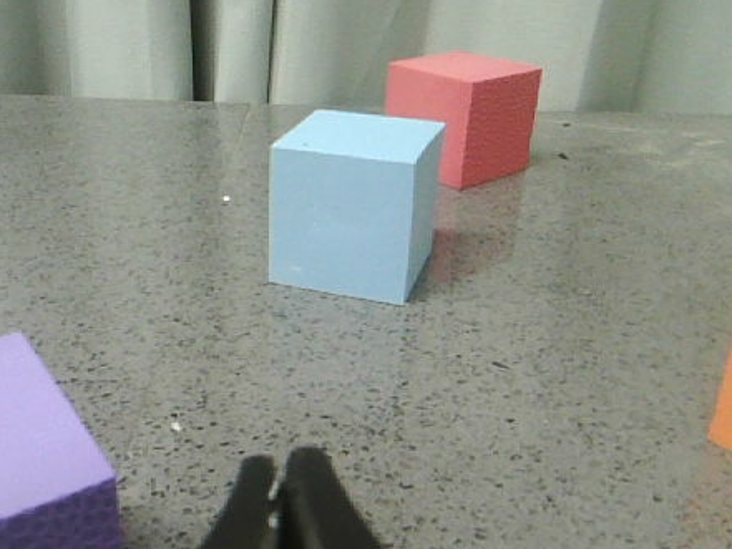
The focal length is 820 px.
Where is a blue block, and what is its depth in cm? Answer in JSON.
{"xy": [351, 176], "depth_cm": 31.8}
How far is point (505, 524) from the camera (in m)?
0.222
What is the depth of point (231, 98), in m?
0.616
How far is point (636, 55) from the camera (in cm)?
61.5
